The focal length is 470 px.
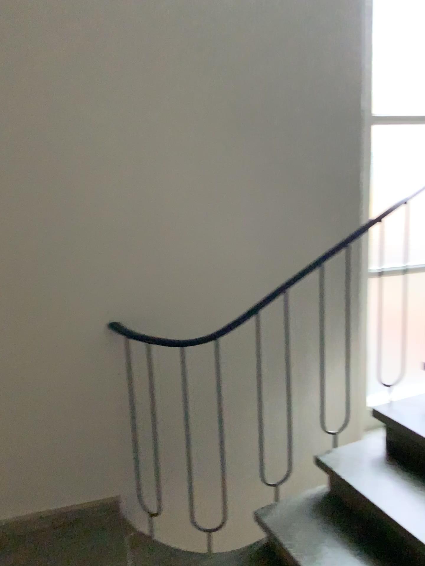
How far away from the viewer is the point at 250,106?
2.11 meters

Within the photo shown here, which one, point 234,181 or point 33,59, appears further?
point 234,181

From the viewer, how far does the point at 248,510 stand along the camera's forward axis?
2.47 metres

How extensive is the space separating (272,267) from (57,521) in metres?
1.53

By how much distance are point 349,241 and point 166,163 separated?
0.99m

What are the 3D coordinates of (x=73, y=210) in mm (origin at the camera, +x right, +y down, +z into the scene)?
(-581, -280, 1978)

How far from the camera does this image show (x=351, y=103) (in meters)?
2.24

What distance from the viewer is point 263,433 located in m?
2.41

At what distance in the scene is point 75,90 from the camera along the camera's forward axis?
1.90 m

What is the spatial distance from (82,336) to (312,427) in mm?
1298

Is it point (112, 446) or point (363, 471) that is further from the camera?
point (112, 446)

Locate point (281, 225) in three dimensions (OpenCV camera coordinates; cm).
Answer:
(33, -25, 225)

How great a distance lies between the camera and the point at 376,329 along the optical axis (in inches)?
84.4

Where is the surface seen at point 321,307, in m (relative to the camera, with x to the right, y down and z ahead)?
(0.55, 0.15, 2.38)

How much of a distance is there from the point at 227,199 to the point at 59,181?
73 cm

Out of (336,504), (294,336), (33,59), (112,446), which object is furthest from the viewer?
(294,336)

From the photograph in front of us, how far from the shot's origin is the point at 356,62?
7.24ft

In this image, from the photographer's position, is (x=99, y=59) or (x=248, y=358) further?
(x=248, y=358)

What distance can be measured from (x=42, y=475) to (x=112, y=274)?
3.18ft

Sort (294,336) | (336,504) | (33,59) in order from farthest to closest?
1. (294,336)
2. (336,504)
3. (33,59)

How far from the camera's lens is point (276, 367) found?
237 centimetres

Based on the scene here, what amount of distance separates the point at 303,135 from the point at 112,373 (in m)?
1.41

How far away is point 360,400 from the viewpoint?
225cm
